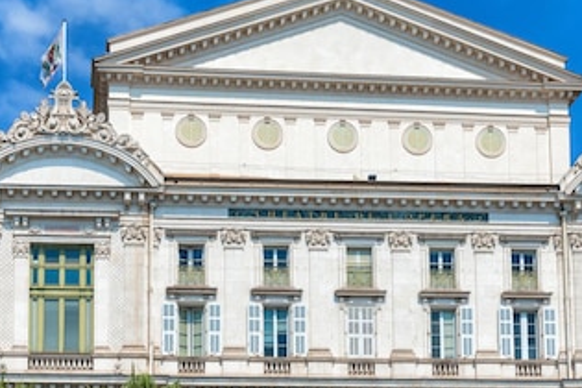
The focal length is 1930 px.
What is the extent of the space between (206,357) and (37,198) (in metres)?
9.51

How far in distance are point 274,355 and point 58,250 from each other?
9916 millimetres

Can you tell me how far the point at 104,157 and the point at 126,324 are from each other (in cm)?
697

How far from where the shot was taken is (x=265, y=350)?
79746mm

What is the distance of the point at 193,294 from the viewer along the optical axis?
7956cm

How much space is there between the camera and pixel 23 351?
77982 mm

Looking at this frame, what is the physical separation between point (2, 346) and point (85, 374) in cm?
353

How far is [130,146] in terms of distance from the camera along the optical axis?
80.2m

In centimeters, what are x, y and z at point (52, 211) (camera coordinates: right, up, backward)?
(-980, -73, -7964)

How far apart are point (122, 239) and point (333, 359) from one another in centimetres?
1001

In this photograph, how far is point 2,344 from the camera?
7794 cm

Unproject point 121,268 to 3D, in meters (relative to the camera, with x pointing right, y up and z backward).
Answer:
(-6.99, -3.08, -79.52)

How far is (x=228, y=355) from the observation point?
7914 centimetres

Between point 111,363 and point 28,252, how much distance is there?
573 centimetres

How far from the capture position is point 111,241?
262 ft

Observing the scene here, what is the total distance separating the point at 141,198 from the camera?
7997cm

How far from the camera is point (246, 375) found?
258 ft

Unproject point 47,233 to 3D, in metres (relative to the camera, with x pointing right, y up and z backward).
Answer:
(-10.02, -1.64, -79.55)
